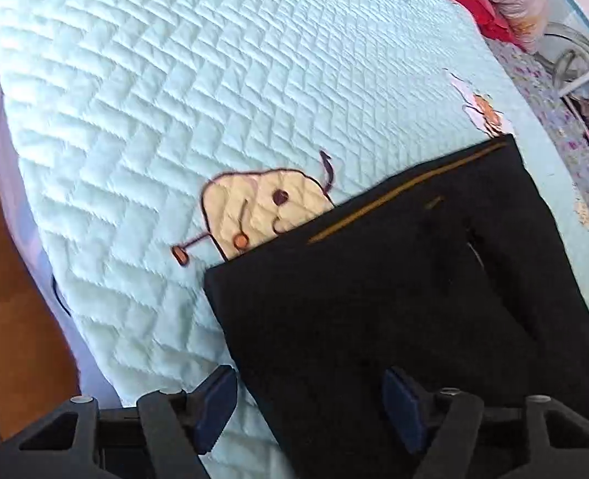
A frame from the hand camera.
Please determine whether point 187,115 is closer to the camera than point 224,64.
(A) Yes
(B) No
A
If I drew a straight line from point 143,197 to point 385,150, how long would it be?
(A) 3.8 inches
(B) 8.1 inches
B
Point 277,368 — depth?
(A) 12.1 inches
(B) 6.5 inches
B
